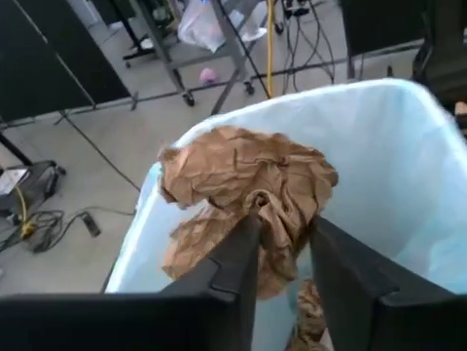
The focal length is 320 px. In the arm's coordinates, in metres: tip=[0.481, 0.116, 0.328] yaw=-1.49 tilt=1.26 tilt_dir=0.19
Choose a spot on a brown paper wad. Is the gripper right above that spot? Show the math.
Brown paper wad: at (242, 190)
Where the gripper would land: (289, 234)
Error right in the picture ≈ -0.010 m
Error up in the picture ≈ 0.007 m
Picture right, in the arm's axes = (cos(yaw), sin(yaw)) = (cos(-1.49), sin(-1.49)) = (0.081, -0.997)
Picture up, in the arm's axes = (-sin(yaw), cos(yaw)) = (0.997, 0.081)
Move = error right · picture right + error up · picture up = -0.010 · (0.081, -0.997) + 0.007 · (0.997, 0.081) = (0.006, 0.011) m
Target = tip + move = (0.481, 0.116) + (0.006, 0.011) = (0.487, 0.127) m
Length of the move = √(0.006² + 0.011²) = 0.013 m
Lined up (within 0.02 m)? 0.013 < 0.02, so yes
